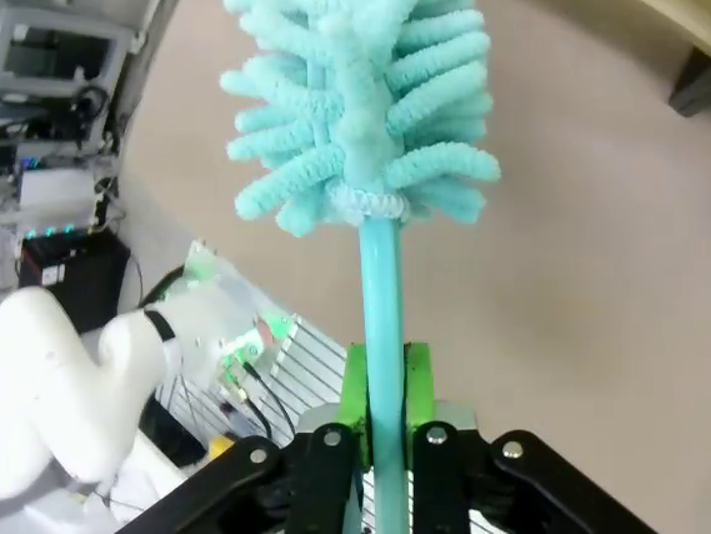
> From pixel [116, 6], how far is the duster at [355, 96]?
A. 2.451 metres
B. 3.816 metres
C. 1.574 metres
A
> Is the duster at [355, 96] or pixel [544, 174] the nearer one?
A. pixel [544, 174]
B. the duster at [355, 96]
B
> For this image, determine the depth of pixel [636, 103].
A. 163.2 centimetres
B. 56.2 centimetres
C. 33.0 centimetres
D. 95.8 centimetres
C
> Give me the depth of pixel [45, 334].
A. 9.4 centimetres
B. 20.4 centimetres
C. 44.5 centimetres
C
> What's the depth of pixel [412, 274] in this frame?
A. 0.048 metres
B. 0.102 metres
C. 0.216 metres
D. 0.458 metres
D
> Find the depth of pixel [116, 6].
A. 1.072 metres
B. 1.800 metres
B
